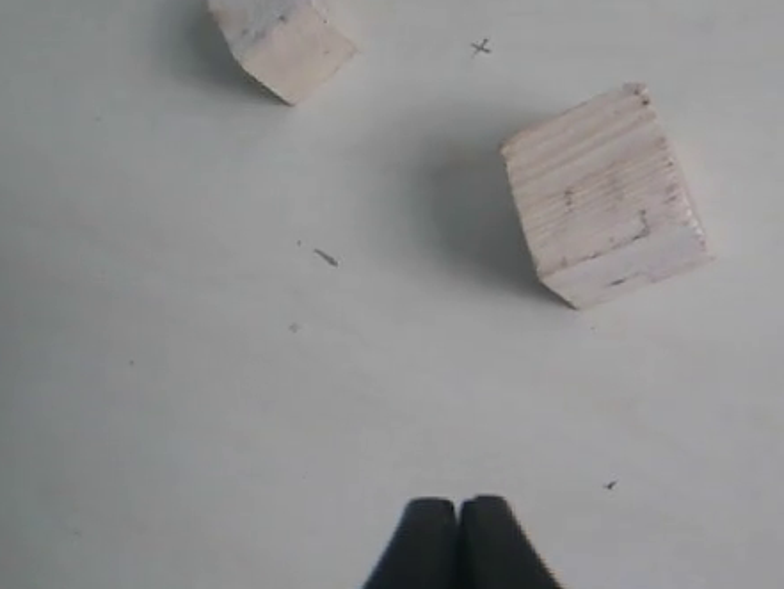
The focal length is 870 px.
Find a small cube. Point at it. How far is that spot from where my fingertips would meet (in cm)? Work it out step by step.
Where the fingertips would meet: at (458, 565), depth ~ 12.0 cm
Small cube: at (610, 225), depth ~ 27.1 cm
Forward = object depth - fingertip depth = 27.1 - 12.0 = 15.1 cm
Right of the fingertips ~ 4.9 cm
Down from the fingertips ~ -6.3 cm
Distance = sqrt(forward**2 + right**2 + down**2) = sqrt(15.1**2 + 4.9**2 + (-6.3)**2) = 17.1 cm
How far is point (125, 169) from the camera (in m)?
0.434
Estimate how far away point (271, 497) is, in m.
0.360
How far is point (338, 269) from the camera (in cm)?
37.0
